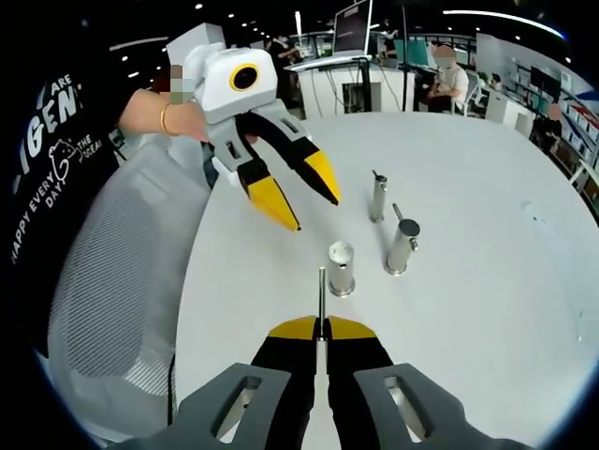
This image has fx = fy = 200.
Between the point at x=365, y=77 and the point at x=292, y=150, the greater distance from the camera belongs to the point at x=365, y=77.
Looking through the camera, the point at x=362, y=163 is about 12.9 in away.
With the point at x=423, y=329 set to zero depth, the point at x=376, y=86 sits at 56.4 in.
Relative to the camera, the point at x=182, y=219 sits at a depth of 11.8 in.
The estimated depth of the point at x=262, y=248 from the camera is 9.5 in.
